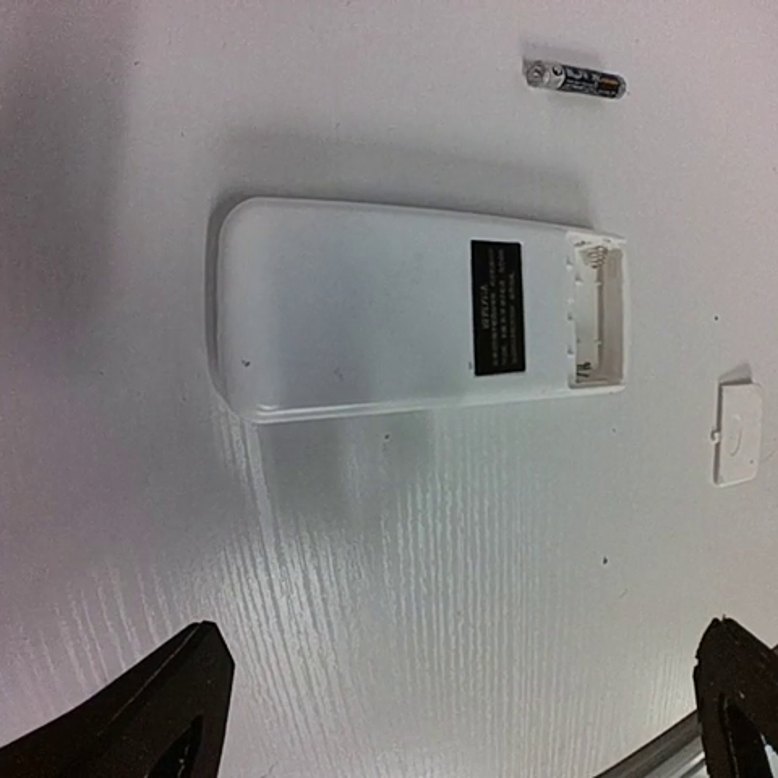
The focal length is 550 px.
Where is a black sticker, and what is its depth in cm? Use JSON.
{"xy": [500, 352], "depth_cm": 15.3}
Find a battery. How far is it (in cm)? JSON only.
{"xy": [543, 73], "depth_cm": 16.8}
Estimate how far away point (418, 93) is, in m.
0.154
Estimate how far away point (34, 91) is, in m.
0.099
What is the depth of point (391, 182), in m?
0.153
